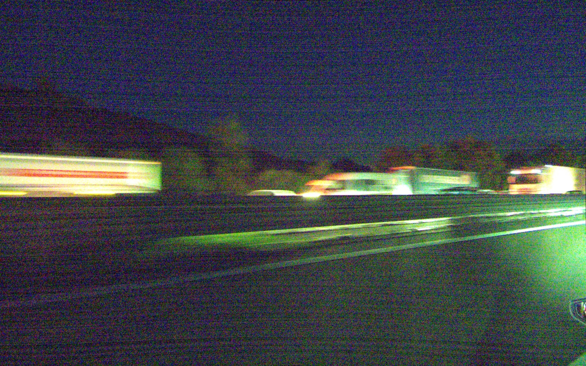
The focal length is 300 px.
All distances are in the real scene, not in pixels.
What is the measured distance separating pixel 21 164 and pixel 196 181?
56.4 feet

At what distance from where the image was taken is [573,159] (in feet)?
253

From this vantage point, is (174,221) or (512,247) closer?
(174,221)

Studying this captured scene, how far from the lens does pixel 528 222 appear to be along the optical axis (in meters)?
12.3

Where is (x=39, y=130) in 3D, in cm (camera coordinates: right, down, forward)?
(-4527, -934, 5310)

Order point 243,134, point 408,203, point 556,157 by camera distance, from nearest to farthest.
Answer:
point 408,203, point 243,134, point 556,157

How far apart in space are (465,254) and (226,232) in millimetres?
5175

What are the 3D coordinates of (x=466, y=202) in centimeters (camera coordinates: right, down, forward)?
(652, 65, 1144)

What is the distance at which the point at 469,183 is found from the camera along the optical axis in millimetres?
39484

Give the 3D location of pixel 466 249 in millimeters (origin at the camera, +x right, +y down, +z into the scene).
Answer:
(3970, 1442, 6978)

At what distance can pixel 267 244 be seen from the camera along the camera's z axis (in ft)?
22.0

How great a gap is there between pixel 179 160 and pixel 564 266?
29.9m

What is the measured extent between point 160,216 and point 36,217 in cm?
184

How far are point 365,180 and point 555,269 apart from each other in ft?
48.6

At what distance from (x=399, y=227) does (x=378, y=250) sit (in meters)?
4.14

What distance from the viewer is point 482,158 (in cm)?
5440

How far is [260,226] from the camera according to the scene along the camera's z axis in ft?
22.5

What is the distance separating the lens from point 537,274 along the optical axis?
5.15m

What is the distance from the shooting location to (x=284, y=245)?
678 cm

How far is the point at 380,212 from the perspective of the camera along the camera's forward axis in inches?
350

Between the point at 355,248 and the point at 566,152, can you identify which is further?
the point at 566,152

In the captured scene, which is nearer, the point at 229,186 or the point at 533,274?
the point at 533,274

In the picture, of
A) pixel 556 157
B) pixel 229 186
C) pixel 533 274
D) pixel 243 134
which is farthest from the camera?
pixel 556 157
